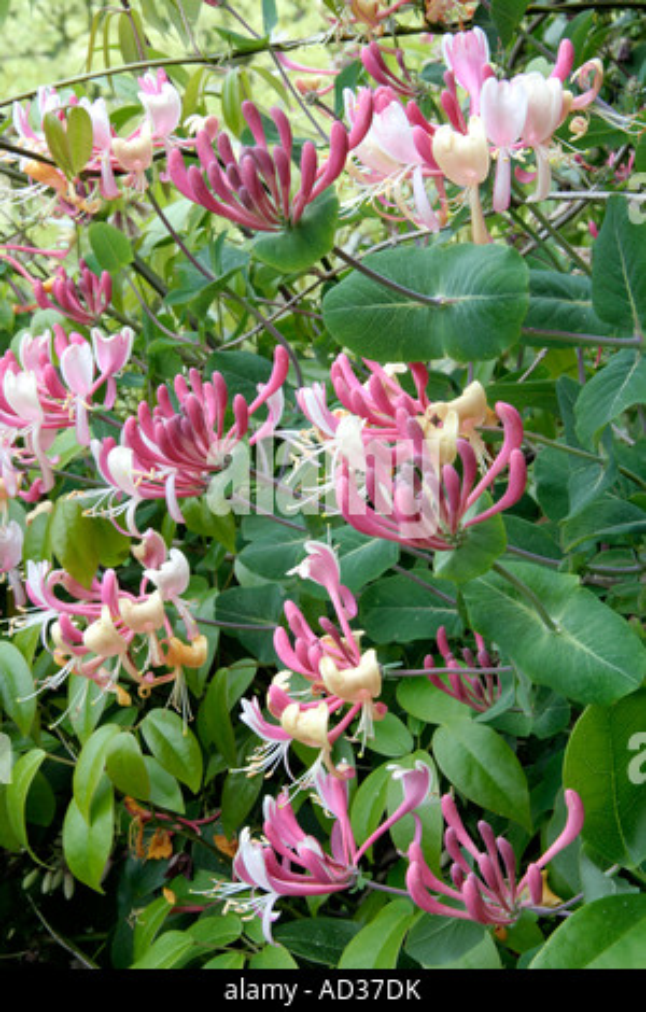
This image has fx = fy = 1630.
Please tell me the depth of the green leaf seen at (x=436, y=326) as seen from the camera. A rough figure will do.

Around 56 cm

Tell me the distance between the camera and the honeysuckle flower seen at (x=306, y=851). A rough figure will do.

Around 57 cm

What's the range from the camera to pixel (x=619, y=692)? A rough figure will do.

Around 53 cm

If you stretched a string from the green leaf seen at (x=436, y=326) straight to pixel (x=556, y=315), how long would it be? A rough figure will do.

Around 9 cm

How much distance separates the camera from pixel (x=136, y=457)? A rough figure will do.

Around 62 cm

